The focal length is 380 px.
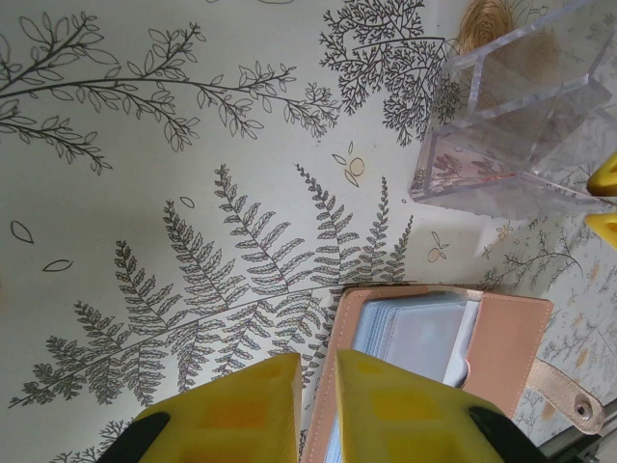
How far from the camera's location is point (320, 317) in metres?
0.16

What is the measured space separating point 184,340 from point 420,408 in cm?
8.8

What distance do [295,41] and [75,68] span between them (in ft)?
0.21

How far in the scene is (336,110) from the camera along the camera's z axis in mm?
138

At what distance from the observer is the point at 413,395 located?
0.07 meters

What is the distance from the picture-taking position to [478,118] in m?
0.16

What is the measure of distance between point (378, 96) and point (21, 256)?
0.13 meters

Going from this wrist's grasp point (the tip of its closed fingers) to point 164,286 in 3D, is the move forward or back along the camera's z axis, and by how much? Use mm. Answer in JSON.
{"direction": "forward", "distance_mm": 27}

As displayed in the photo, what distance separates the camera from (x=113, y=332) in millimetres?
115

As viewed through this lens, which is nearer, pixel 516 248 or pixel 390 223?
pixel 390 223

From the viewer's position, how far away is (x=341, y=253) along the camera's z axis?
15.9 centimetres

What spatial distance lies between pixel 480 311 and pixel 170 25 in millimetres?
201

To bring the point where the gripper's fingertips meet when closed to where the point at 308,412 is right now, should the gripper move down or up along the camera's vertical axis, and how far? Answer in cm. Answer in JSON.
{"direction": "down", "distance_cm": 4.9}

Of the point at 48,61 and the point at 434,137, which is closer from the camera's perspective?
the point at 48,61

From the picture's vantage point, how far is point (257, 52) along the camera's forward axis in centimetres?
11.7

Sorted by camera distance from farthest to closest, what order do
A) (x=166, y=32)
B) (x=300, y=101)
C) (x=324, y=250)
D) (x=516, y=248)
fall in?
(x=516, y=248) > (x=324, y=250) > (x=300, y=101) > (x=166, y=32)

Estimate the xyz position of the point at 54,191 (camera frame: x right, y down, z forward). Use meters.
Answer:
(-0.067, -0.011, 0.097)

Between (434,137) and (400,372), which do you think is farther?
(434,137)

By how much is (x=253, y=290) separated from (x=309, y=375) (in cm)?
5.6

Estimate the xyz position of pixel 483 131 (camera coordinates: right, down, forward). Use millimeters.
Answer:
(78, -45, 169)

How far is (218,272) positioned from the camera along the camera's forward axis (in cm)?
13.0

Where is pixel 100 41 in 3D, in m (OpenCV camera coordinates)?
(-0.054, -0.048, 0.094)

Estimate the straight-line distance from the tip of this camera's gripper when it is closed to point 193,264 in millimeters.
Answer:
56

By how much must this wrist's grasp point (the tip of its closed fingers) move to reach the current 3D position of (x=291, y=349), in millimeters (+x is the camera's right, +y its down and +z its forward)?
(-10, 15, 64)

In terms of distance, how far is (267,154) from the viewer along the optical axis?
128 mm

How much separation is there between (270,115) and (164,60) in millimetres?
36

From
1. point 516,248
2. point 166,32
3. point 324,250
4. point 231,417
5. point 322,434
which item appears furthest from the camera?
point 516,248
